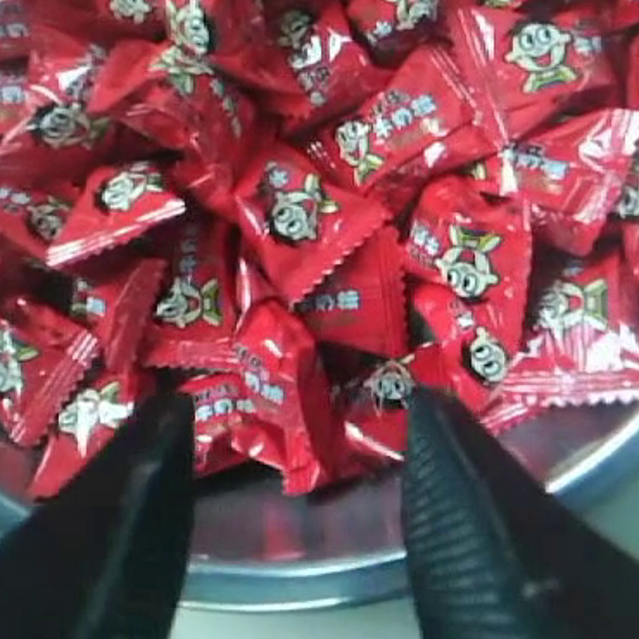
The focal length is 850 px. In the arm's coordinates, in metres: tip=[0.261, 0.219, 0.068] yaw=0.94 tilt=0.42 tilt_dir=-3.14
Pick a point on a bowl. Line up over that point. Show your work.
Bowl: at (270, 551)
Spot straight below the gripper: (375, 361)
Offset right in the image ≈ -0.015 m
Offset up in the image ≈ -0.033 m
Image right, in the arm's axes = (cos(yaw), sin(yaw)) = (cos(0.94), sin(0.94)) = (0.590, 0.808)
Image up, in the arm's axes = (-sin(yaw), cos(yaw)) = (-0.808, 0.590)
Move = offset right × image right + offset up × image up = -0.015 × (0.590, 0.808) + (-0.033) × (-0.808, 0.590) = (0.018, -0.032) m
Target = tip + move = (0.261, 0.219) + (0.018, -0.032) = (0.279, 0.187) m
Length of the move = √(0.018² + (-0.032)²) = 0.037 m
Lined up before moving (within 0.02 m)? 0.037 ≥ 0.02, so no
